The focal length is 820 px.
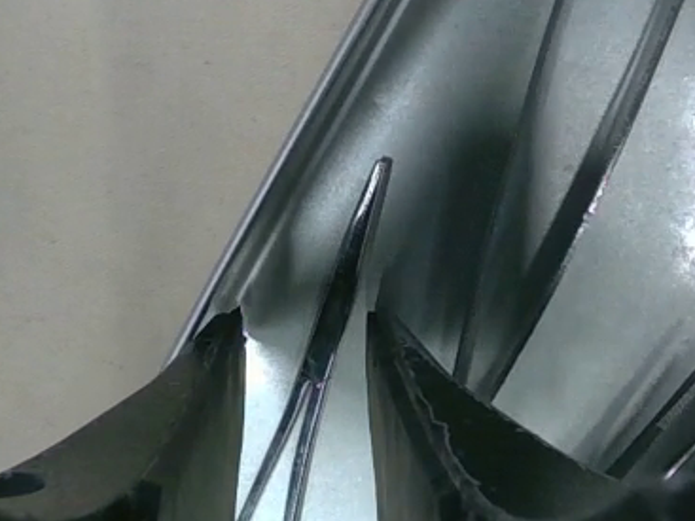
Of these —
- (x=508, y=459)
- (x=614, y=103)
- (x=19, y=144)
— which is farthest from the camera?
(x=19, y=144)

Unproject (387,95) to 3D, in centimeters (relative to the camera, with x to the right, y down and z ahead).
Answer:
(0.7, -2.8, 13.9)

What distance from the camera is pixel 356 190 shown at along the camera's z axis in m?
0.145

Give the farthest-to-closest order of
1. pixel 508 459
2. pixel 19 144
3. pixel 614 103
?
pixel 19 144 > pixel 614 103 > pixel 508 459

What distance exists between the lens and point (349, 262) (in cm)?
15.0

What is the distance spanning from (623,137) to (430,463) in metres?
0.076

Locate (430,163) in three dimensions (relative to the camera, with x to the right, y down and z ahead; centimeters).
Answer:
(1.4, -1.7, 14.2)

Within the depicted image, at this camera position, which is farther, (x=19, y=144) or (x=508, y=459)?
(x=19, y=144)

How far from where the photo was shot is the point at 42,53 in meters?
0.148

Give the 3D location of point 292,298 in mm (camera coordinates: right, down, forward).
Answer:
(-10, 7, 153)

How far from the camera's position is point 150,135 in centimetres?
14.9

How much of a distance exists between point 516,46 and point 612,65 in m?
0.016

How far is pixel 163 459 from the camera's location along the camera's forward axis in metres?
0.080

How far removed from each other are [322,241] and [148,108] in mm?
40

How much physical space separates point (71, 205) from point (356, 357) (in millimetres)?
62

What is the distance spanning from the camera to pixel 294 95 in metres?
0.142

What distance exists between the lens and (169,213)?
0.501 ft

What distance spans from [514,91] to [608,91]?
15 millimetres

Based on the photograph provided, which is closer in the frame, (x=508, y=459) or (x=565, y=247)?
(x=508, y=459)

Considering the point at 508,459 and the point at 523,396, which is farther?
the point at 523,396

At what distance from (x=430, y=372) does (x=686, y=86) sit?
0.207 ft

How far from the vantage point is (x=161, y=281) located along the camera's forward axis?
157mm

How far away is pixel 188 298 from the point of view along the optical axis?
0.157m
